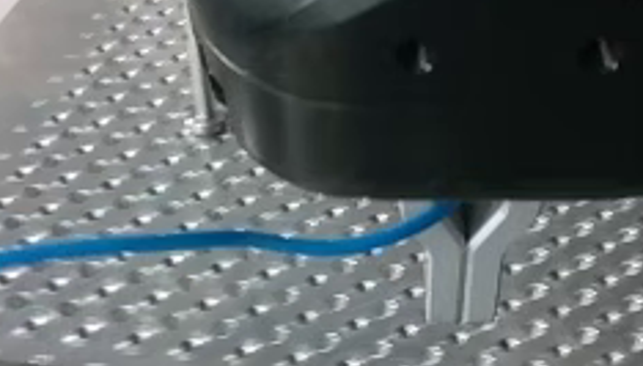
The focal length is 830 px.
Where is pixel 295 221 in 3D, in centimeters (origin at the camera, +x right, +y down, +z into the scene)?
(-1.1, 1.7, 36.7)

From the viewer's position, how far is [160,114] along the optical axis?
0.422 m

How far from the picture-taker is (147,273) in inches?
13.62

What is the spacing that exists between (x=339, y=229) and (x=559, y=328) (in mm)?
103

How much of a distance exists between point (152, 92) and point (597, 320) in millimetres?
245

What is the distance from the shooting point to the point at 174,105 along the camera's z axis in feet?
1.402

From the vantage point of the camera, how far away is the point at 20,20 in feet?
1.577

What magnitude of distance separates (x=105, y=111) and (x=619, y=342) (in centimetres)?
26.4

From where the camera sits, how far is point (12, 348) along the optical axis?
318 mm

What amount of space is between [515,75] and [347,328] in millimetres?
250

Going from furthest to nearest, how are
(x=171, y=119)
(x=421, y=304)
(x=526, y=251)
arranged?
(x=171, y=119) → (x=526, y=251) → (x=421, y=304)

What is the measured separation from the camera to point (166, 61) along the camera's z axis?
45.5 centimetres

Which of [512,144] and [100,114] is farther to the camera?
[100,114]

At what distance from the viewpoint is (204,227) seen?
365 mm

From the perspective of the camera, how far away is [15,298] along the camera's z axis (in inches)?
13.23

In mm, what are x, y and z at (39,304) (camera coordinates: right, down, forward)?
(-109, 47, 333)

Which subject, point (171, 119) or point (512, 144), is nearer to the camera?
point (512, 144)
